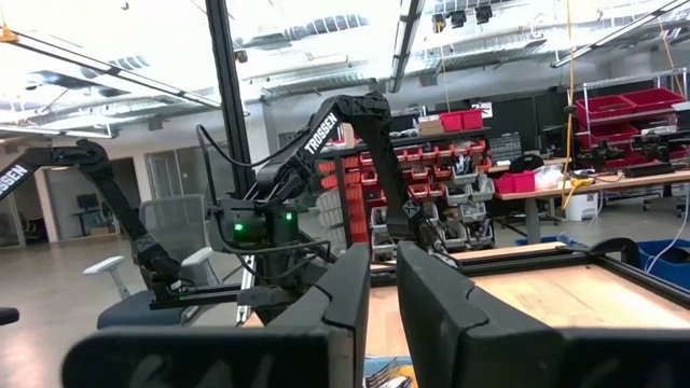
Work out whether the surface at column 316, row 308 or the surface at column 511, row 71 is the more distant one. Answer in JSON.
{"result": "surface at column 511, row 71"}
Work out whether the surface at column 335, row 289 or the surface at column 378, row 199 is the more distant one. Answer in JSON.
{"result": "surface at column 378, row 199"}
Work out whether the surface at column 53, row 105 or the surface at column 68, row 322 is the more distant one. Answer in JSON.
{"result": "surface at column 53, row 105"}
